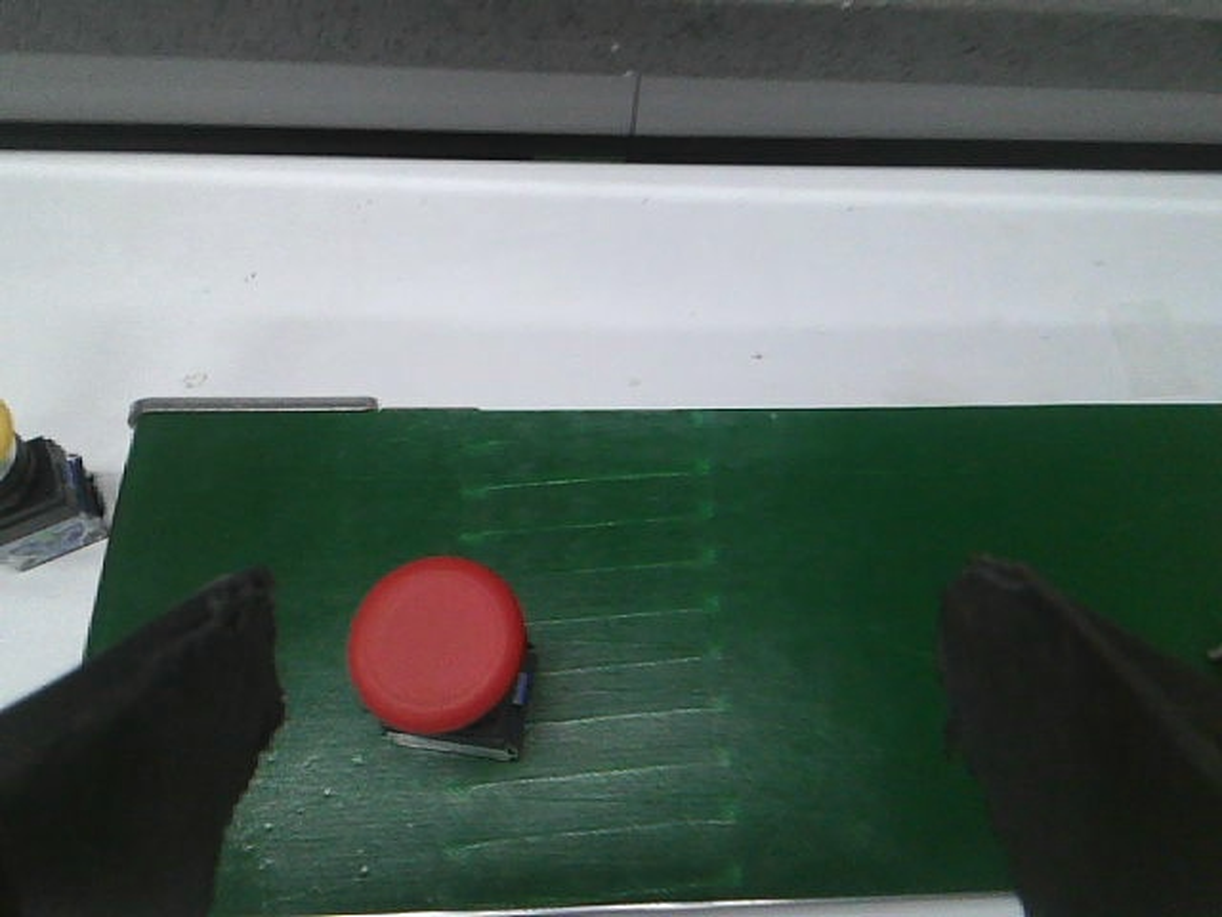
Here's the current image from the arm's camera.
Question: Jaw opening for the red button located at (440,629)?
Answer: About 4.3 centimetres

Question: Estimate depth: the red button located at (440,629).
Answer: About 22.7 centimetres

